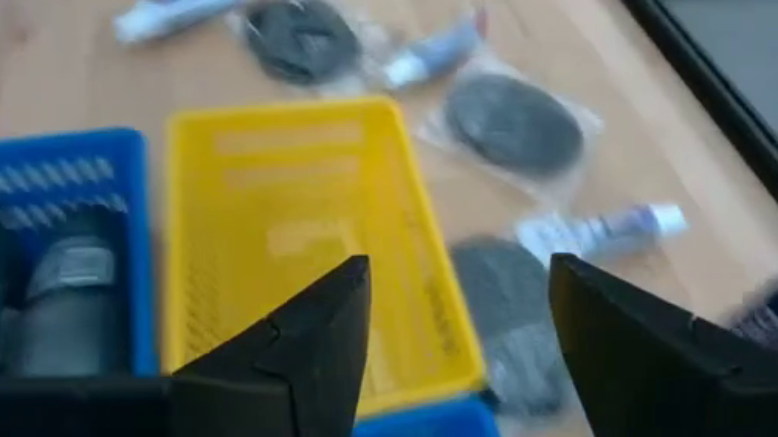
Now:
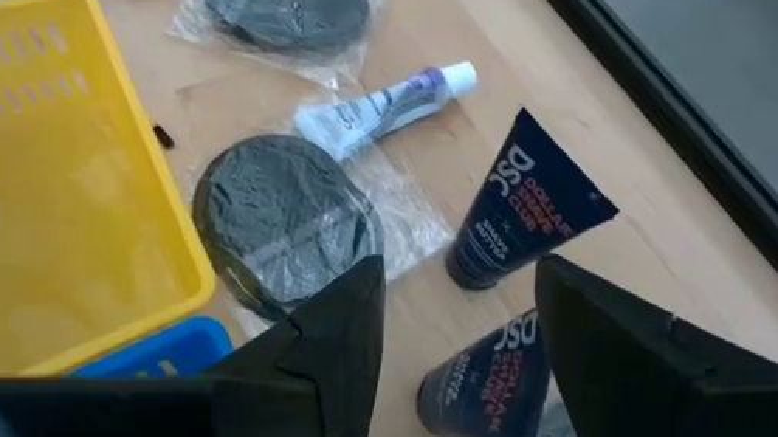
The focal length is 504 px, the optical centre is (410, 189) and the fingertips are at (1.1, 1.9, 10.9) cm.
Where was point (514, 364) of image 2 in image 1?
out of view
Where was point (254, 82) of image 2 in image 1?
[485, 190]
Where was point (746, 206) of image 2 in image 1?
out of view
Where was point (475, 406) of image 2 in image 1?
out of view
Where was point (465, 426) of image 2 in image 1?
out of view
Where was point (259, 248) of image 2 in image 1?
[487, 339]
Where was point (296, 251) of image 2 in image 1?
[516, 349]
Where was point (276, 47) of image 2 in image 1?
[507, 163]
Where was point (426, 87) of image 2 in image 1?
[640, 223]
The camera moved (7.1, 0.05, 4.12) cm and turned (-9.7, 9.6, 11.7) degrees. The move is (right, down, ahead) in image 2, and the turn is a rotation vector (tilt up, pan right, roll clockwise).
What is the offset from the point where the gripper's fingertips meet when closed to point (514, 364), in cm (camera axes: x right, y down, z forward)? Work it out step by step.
Same point in image 1: out of view, so can't triangulate
Depth ≈ 14.7 cm
Right of the camera = (x − centre x) × depth ÷ focal length = (514 − 410) × 14.7 ÷ 504 = 3.0 cm
Down from the camera = (y − centre y) × depth ÷ focal length = (364 − 189) × 14.7 ÷ 504 = 5.1 cm
Offset = (right, down, depth) − fingertips = (3.0, 5.1, 14.7) − (1.1, 1.9, 10.9) = (1.9, 3.2, 3.8) cm
Is that point where the fingertips would close? no
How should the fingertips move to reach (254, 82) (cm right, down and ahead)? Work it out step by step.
Same point in image 1: (485, 190)
Lens distortion: small
Without the rotation = (485, 190) rotated by (9.7, -9.6, -11.7) degrees = (391, 98)
Parallax in x = 391 − 254 = 137 px
Pixels from centre = 391 − 410 = -19 px
Depth = (focal length × move right − pixels from centre × move ahead) ÷ parallax = (504 × 7.1 − (-19) × 4.12) ÷ 137 = (3578.4 − (-78.28)) ÷ 137 = 3656.68 ÷ 137 = 26.7 cm
Right of the camera = (x − centre x) × depth ÷ focal length = (254 − 410) × 26.7 ÷ 504 = -8.3 cm
Down from the camera = (y − centre y) × depth ÷ focal length = (82 − 189) × 26.7 ÷ 504 = -5.7 cm
Offset = (right, down, depth) − fingertips = (-8.3, -5.7, 26.7) − (1.1, 1.9, 10.9) = (-9.4, -7.6, 15.8) cm
Is that point where the fingertips would close? no
